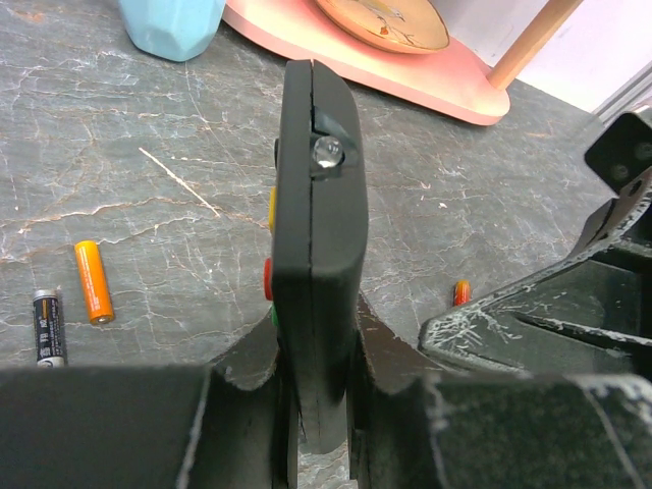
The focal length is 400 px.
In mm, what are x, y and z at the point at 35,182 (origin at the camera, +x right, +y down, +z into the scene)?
(-162, -34, 215)

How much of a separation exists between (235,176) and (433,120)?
27.0cm

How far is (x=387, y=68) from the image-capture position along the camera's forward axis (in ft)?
1.361

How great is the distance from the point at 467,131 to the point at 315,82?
17.77 inches

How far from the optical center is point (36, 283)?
189mm

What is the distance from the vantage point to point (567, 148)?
0.602 meters

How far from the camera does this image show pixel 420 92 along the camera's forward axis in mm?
421

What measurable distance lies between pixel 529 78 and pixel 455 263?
1.761 ft

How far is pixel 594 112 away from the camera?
2.568 feet

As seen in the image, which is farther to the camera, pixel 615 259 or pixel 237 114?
pixel 237 114

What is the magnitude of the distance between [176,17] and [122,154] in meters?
0.110

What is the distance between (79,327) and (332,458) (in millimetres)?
140

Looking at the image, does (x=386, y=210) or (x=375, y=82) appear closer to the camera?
(x=386, y=210)

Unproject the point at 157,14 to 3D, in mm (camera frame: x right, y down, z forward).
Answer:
(-122, -161, 276)

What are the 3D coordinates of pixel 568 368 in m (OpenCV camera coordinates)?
(0.082, 0.043, 0.137)

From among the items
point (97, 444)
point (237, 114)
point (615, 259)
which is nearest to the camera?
point (97, 444)

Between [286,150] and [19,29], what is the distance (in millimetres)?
311

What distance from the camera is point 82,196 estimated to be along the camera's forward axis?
223 millimetres

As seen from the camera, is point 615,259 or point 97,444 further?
point 615,259

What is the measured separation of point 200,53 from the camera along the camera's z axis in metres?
0.324

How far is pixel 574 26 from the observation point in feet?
2.067

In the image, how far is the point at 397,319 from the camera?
0.273 m

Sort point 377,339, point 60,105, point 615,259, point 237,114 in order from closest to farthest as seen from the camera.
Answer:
point 377,339 < point 615,259 < point 60,105 < point 237,114
